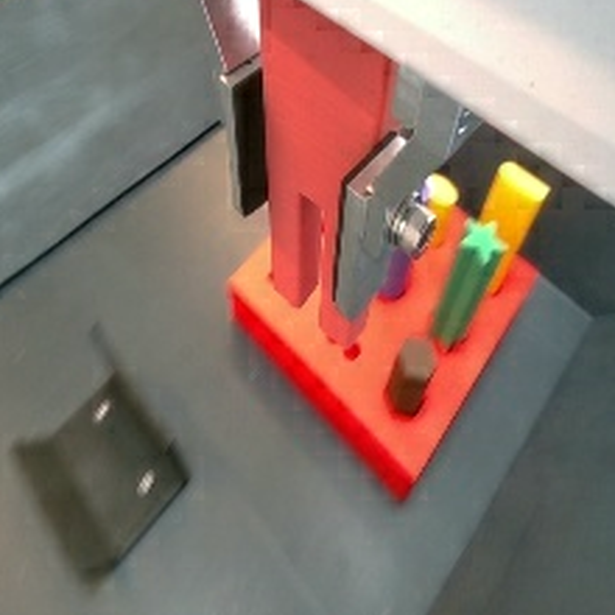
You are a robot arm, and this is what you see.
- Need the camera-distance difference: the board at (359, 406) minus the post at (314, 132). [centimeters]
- Just about 27.8cm.
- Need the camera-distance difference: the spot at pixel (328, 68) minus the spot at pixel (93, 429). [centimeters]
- Just about -31.5cm.
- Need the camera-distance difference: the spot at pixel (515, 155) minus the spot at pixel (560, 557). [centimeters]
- Just about 17.1cm.
